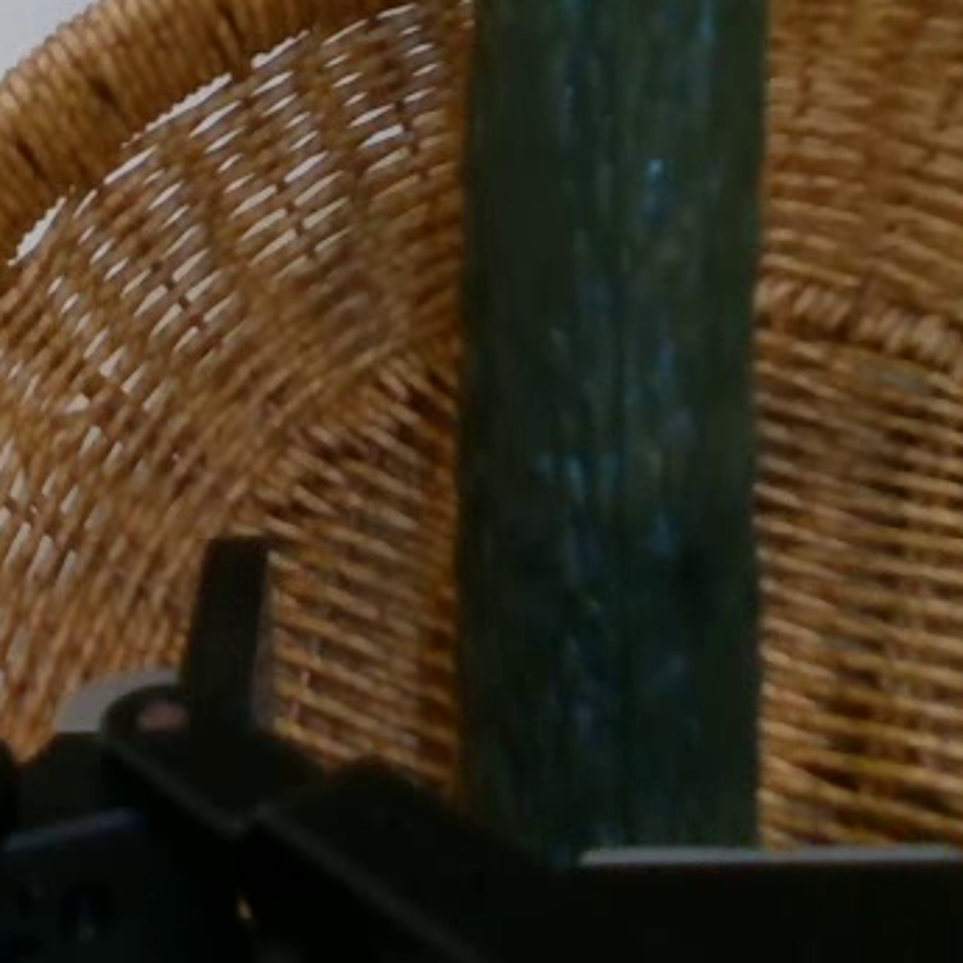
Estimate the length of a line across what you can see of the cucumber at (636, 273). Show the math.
Actual size ~ 3.7 cm
Endpoints: (466, 272), (753, 275)
Size in the image = sqrt((753 - 466)**2 + (275 - 272)**2) = 287 px
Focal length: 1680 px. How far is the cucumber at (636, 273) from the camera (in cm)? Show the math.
Depth = focal length * actual size / size in the image = 1680 * 3.7 / 287 = 21.7 cm
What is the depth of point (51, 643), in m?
0.276
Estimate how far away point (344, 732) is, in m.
0.271
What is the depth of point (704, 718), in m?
0.207
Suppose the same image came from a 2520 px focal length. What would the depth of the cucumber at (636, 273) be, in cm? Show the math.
Depth = focal length * actual size / size in the image = 2520 * 3.7 / 287 = 32.5 cm
